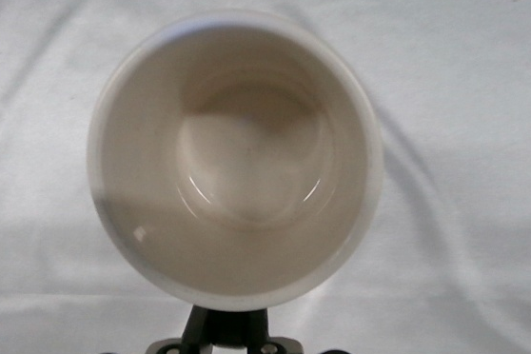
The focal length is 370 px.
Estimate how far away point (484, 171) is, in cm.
31.8
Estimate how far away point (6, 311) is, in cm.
35.7
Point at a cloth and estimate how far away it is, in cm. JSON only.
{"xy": [443, 301], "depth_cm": 32.1}
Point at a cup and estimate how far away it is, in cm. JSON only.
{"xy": [236, 160], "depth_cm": 20.5}
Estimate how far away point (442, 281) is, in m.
0.321
